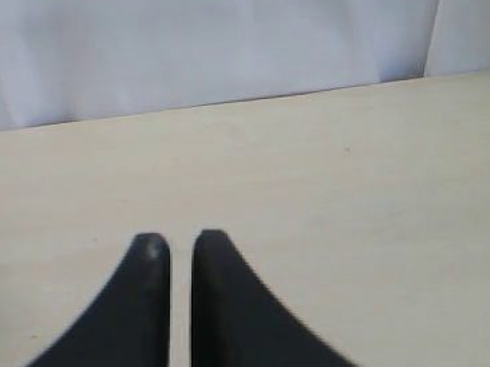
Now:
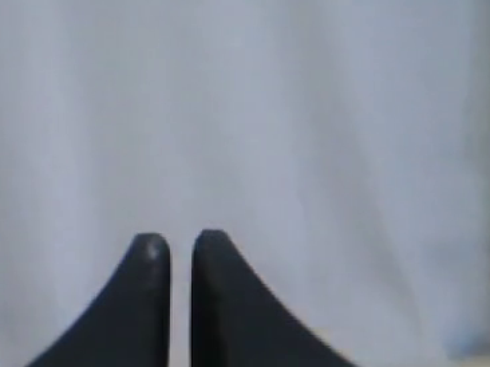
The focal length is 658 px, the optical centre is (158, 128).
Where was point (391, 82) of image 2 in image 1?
out of view
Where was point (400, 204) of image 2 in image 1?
out of view
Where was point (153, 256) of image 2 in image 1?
on the gripper
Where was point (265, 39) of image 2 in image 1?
out of view
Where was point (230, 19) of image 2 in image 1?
out of view
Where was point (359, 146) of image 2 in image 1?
out of view
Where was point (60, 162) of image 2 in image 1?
out of view
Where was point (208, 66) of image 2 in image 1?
out of view
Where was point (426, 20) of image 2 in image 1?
out of view
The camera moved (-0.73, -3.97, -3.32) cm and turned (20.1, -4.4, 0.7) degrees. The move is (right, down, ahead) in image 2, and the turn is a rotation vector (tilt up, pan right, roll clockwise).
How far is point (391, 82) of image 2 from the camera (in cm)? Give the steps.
Same point in image 1: out of view, so can't triangulate
Depth ≈ 68.0 cm
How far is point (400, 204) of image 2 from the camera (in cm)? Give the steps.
Same point in image 1: out of view, so can't triangulate
Depth ≈ 69.7 cm
